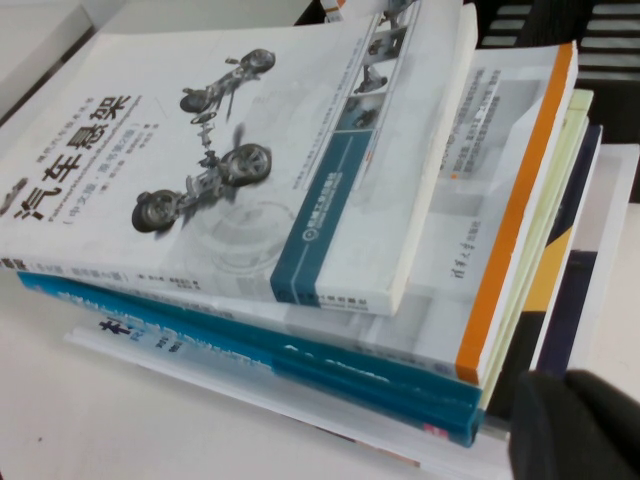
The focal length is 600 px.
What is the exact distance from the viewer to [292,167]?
294 mm

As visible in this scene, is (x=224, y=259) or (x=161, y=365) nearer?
(x=224, y=259)

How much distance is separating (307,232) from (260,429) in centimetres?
12.9

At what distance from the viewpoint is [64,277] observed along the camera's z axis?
32.7 centimetres

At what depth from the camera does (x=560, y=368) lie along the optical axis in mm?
286

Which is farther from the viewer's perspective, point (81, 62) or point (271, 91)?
point (81, 62)

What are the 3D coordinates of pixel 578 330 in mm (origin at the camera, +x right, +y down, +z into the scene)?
(126, 37, 297)

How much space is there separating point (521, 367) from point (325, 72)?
188mm

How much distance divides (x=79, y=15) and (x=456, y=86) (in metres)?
0.625

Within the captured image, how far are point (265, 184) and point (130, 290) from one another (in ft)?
0.283

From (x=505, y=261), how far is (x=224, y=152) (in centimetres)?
15.4

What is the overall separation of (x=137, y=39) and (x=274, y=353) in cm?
27.0

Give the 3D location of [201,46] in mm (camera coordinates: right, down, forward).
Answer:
(-75, -134, 395)

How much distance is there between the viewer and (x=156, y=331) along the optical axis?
0.316 m

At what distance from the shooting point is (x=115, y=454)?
344 millimetres

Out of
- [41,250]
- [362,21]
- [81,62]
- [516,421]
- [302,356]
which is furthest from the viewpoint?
[81,62]

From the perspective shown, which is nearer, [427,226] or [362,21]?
[427,226]

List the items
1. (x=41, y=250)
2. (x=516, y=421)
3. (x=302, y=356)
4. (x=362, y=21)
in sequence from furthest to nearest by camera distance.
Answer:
(x=362, y=21)
(x=41, y=250)
(x=302, y=356)
(x=516, y=421)

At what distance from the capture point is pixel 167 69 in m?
0.388

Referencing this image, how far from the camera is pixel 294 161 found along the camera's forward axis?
29.6cm

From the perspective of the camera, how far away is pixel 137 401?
14.30 inches

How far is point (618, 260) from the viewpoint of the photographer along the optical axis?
369mm

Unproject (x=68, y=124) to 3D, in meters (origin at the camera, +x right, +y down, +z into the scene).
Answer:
(-0.154, -0.080, 0.377)
